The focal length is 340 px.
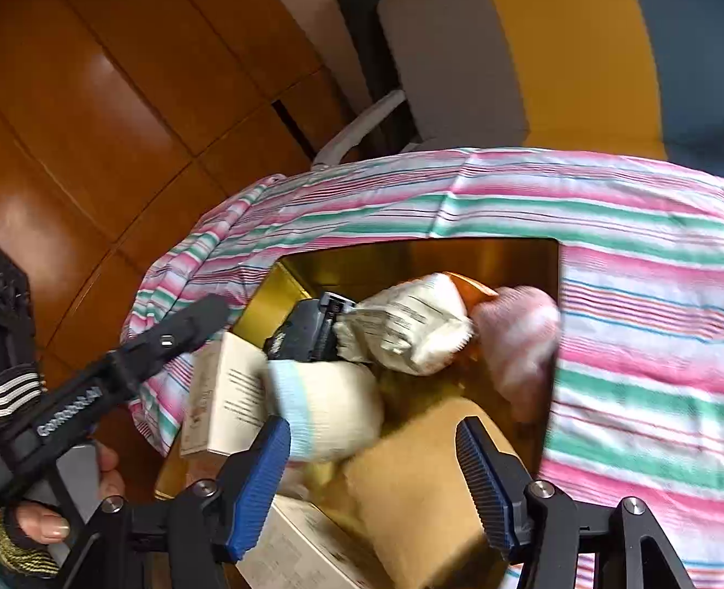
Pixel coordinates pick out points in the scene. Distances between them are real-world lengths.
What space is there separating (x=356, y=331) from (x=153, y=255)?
931 millimetres

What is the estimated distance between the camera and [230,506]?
6.6cm

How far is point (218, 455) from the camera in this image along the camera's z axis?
0.616 feet

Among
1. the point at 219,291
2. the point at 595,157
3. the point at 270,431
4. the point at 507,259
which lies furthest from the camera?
the point at 219,291

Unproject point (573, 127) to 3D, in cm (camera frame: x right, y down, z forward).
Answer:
(52.2, -44.2, 65.0)

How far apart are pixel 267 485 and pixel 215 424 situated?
133 millimetres

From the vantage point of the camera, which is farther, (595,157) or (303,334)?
(595,157)

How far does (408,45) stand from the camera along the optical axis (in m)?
0.790

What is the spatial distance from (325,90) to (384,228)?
1.230m

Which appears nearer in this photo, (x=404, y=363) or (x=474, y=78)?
(x=404, y=363)

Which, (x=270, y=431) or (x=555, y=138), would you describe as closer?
(x=270, y=431)

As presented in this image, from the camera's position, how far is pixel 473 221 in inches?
12.24

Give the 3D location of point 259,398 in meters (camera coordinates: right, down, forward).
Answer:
(-0.075, 0.074, 0.229)

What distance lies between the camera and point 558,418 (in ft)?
0.542

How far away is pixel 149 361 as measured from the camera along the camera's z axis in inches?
4.25

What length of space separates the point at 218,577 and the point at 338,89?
63.67 inches

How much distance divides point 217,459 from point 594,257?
321 mm

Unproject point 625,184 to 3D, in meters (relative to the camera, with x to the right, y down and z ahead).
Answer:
(0.262, -0.121, 0.249)

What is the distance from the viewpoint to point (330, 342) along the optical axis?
0.239 meters

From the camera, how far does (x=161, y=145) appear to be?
0.845m

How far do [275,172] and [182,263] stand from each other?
690 millimetres

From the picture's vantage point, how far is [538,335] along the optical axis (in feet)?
0.487

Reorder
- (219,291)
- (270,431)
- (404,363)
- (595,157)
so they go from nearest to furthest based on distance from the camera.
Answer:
(270,431), (404,363), (595,157), (219,291)
